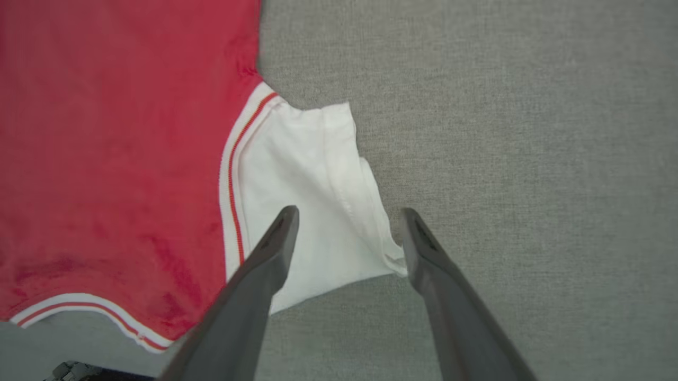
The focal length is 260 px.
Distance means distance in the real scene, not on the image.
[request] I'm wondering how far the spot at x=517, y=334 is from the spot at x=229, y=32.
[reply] 25.9 centimetres
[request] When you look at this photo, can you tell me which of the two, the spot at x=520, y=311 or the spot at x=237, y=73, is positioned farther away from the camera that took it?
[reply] the spot at x=237, y=73
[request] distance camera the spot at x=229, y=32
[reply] 17.4 centimetres
